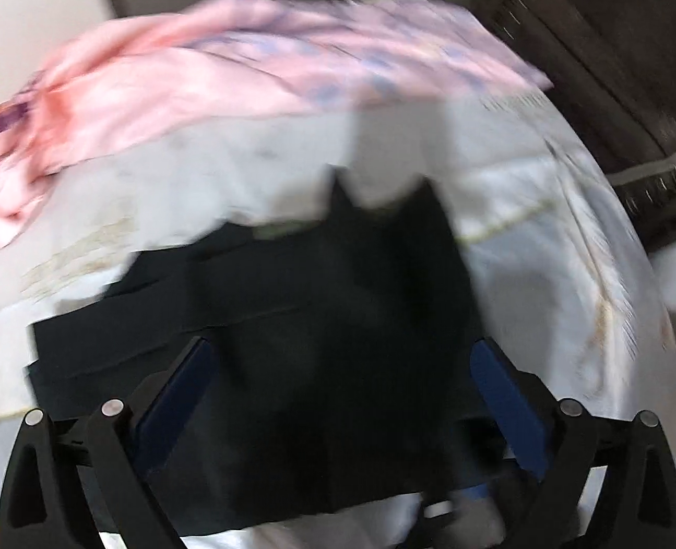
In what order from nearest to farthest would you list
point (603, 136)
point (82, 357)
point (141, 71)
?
point (82, 357)
point (141, 71)
point (603, 136)

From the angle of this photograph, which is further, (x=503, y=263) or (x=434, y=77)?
(x=434, y=77)

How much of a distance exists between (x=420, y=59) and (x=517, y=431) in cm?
41.8

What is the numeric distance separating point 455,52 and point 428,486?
0.485 metres

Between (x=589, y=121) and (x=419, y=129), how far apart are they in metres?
0.379

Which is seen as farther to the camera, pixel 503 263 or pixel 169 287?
pixel 503 263

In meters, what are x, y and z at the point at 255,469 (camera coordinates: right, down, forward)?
(-0.061, 0.145, 0.202)

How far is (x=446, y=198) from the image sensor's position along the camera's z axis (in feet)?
0.959

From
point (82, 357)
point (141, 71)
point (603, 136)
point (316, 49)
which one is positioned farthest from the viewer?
point (603, 136)

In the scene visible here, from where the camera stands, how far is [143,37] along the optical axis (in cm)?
25.2

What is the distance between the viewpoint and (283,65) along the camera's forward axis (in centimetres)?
29.7

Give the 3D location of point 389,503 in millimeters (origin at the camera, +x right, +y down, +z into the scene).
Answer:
(40, 186, 209)

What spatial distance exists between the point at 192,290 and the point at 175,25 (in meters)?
0.318

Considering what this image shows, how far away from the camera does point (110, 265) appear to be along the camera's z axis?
25.6cm

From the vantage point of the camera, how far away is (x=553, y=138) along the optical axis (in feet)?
1.093

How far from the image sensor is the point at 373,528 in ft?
0.660

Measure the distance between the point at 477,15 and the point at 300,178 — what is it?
57.4cm

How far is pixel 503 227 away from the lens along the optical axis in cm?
28.8

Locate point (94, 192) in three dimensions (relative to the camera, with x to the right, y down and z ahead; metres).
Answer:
(-0.276, -0.087, 0.278)

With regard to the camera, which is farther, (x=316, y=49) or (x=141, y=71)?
(x=316, y=49)

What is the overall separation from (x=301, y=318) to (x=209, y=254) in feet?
0.313

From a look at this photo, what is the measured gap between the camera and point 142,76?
253 millimetres

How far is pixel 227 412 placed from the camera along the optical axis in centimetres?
21.8
